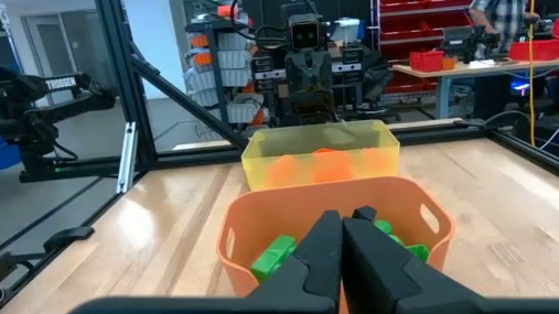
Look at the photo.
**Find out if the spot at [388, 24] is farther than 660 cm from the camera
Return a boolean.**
false

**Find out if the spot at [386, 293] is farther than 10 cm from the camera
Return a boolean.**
false

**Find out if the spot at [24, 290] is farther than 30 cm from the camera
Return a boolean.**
true

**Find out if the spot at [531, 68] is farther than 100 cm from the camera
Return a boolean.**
true

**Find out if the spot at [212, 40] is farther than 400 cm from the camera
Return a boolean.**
false

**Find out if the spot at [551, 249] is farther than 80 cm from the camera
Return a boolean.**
false

